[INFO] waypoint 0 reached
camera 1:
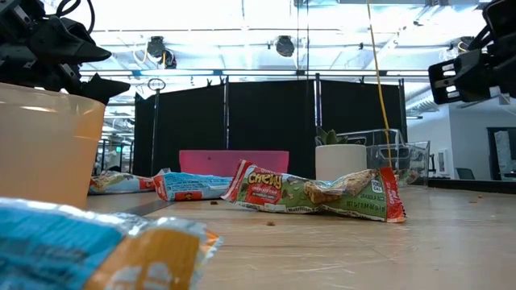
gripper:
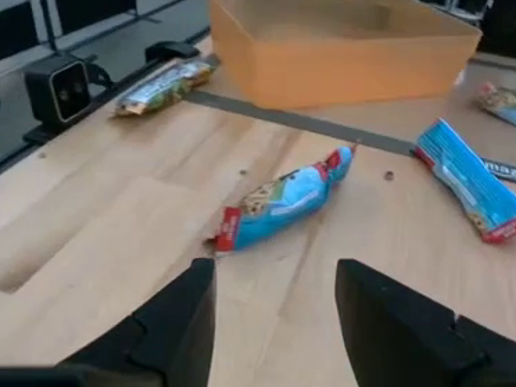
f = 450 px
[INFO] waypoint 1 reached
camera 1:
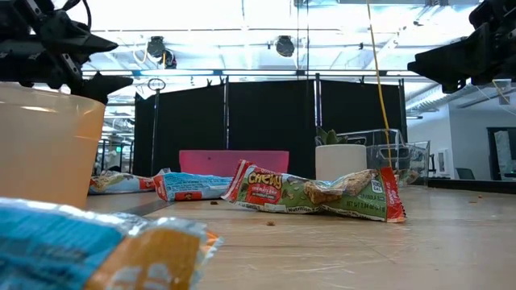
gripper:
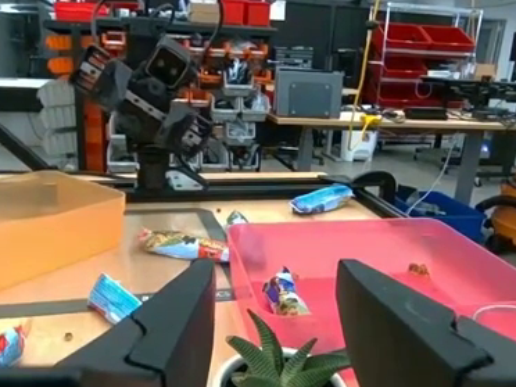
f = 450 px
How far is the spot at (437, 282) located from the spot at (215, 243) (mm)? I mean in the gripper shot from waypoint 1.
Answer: Roughly 264 mm in a straight line.
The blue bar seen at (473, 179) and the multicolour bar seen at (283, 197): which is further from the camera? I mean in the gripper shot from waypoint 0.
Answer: The farther one is the blue bar.
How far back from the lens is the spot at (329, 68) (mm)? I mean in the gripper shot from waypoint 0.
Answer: The spot at (329, 68) sits about 430 mm away.
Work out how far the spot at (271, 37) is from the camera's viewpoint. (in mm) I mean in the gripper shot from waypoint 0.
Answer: Close to 560 mm.
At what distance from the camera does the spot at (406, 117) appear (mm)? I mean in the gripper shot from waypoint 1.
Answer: The spot at (406, 117) sits about 2707 mm away.
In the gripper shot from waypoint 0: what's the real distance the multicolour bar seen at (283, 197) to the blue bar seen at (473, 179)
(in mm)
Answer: I'd say 149 mm.
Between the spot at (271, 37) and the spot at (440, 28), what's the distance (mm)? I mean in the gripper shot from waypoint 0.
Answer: That's roughly 193 mm.
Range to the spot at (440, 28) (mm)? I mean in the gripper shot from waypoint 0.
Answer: Around 511 mm.
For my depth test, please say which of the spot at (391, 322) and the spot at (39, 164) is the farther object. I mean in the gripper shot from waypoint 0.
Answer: That would be the spot at (39, 164).
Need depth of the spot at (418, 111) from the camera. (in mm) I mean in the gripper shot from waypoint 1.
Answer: Close to 2874 mm.
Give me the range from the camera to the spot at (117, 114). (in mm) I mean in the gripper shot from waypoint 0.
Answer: It's about 400 mm away.
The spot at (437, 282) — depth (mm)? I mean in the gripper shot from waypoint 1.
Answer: About 531 mm.
